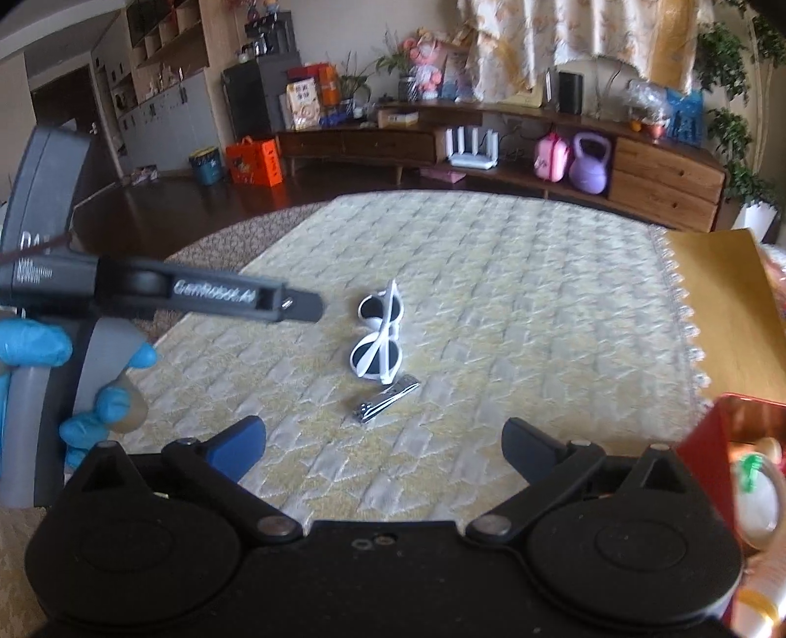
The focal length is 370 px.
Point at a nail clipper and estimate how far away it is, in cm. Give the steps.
Pixel: (388, 398)
Opposite edges: (356, 417), (415, 377)
Apparent size = sqrt((415 - 356)**2 + (417 - 377)**2) = 71 px
Actual size ~ 5.6 cm
Depth = focal length * actual size / apparent size = 370 * 5.6 / 71 = 29.2 cm
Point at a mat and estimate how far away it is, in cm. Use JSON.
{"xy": [541, 305], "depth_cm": 33.8}
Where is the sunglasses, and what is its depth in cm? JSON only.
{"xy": [378, 339], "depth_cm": 29.3}
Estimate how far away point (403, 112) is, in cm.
166.6
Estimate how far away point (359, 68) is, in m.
1.82
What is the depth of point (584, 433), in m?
0.23
